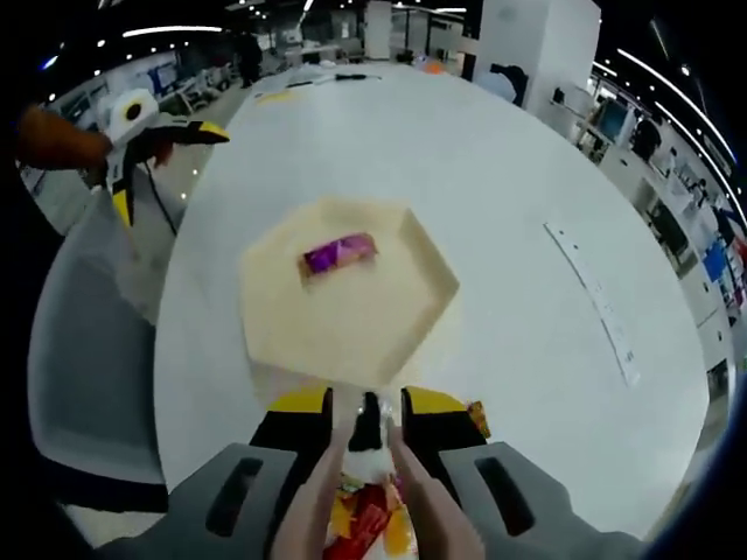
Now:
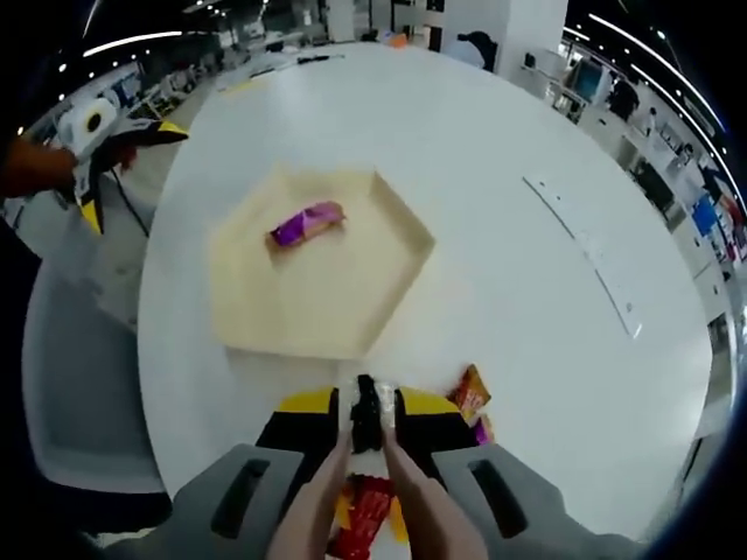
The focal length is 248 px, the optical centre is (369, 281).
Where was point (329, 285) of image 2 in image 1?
[357, 315]
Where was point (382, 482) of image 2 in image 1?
[385, 499]
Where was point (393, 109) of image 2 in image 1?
[428, 142]
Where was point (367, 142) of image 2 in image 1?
[401, 176]
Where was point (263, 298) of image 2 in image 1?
[292, 318]
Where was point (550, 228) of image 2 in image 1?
[564, 277]
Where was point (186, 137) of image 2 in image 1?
[226, 140]
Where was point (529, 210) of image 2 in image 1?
[546, 259]
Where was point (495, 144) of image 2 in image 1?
[521, 188]
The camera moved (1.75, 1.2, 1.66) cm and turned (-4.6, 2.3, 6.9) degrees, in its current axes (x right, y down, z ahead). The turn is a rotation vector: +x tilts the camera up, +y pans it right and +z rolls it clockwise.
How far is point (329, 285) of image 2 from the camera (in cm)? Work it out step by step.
Match in image 1: (357, 315)
Lens distortion: small
Corrected for the turn = (357, 315) rotated by (4.6, -2.3, -6.9) degrees = (350, 297)
Parallax in x = 350 - 329 = 21 px
Pixels from centre = 350 - 369 = -19 px
Depth = (focal length * move right - pixels from centre * move ahead) / parallax = (248 * 1.75 - (-19) * 1.66) / 21 = (434 - (-31.54)) / 21 = 465.54 / 21 = 22.2 cm
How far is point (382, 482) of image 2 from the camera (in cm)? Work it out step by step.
Match in image 1: (385, 499)
Lens distortion: too large to triangulate
Depth by eye: about 13.9 cm
